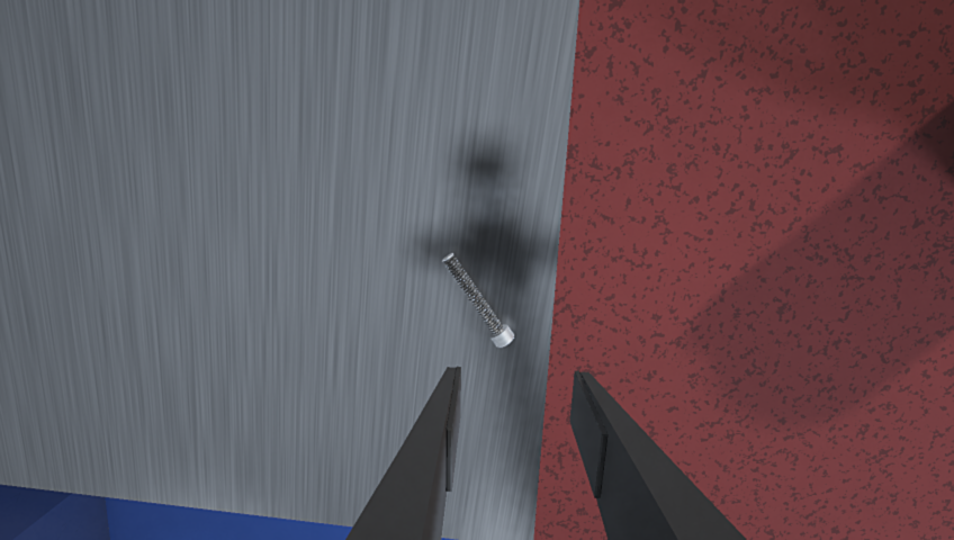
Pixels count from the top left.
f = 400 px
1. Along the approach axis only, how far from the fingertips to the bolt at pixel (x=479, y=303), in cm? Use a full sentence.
The remaining forward travel before the fingers are even with the bolt at pixel (x=479, y=303) is 5.7 centimetres.
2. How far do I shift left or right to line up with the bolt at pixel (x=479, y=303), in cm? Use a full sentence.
The TCP must translate sideways to align with the bolt at pixel (x=479, y=303), by 1.2 centimetres left.
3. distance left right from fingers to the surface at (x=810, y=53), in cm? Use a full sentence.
Centering the tool tip on the surface at (x=810, y=53) calls for a sideways translation of 11.2 centimetres right.
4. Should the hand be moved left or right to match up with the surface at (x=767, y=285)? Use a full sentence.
To center on the surface at (x=767, y=285), the arm must translate right.
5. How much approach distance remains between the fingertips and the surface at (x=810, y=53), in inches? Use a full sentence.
The gripper's remaining advance to be level with the surface at (x=810, y=53) is 2.6 inches.
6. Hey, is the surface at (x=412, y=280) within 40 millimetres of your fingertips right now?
no
